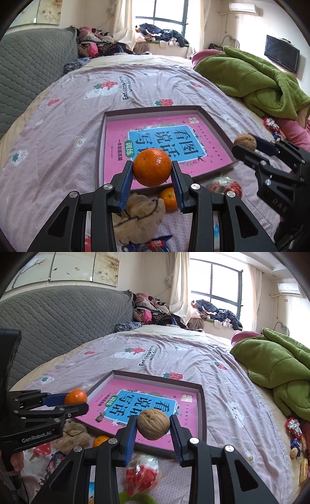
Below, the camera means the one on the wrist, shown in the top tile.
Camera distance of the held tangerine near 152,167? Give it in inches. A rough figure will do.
Around 4 in
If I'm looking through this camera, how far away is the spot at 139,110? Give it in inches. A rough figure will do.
Around 13 in
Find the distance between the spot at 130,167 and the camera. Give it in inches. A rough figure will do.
Around 4 in
